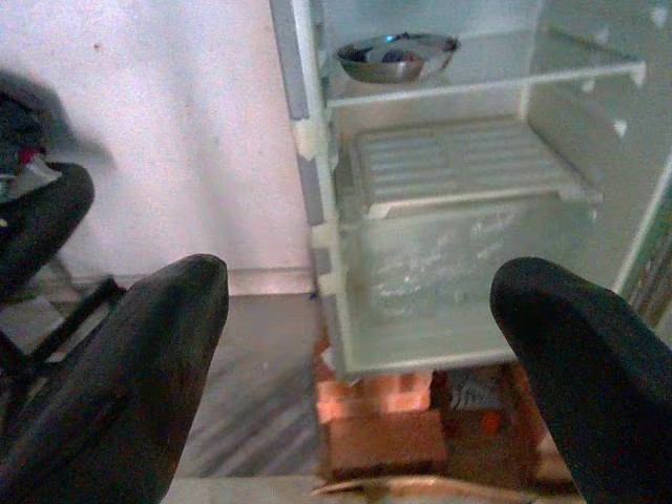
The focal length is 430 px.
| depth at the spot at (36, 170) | 78 cm |
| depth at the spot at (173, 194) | 99 cm |
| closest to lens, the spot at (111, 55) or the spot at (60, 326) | the spot at (111, 55) |
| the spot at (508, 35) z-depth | 67 cm |
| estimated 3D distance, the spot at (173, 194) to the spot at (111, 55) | 30 cm |
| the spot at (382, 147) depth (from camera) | 71 cm |
